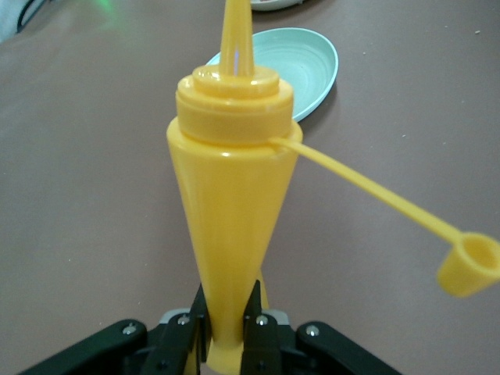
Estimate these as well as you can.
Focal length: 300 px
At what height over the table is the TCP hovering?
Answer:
4.1 inches
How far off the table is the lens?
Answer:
10.4 inches
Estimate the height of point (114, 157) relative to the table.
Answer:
0.0 inches
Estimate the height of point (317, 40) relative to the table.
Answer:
0.9 inches
